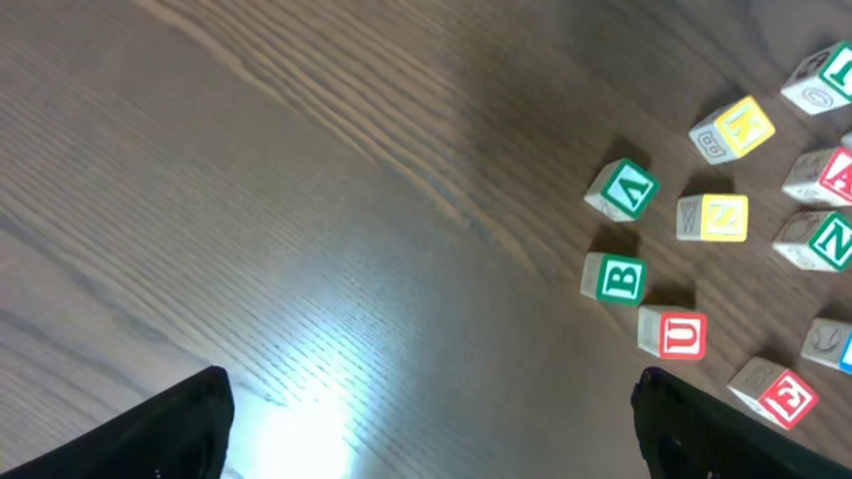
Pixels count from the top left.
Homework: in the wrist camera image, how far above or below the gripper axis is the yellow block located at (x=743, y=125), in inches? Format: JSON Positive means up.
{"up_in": 0.7}
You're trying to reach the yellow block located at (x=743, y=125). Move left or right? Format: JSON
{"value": "right"}
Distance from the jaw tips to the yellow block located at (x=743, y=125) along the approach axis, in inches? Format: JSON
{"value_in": 8.4}
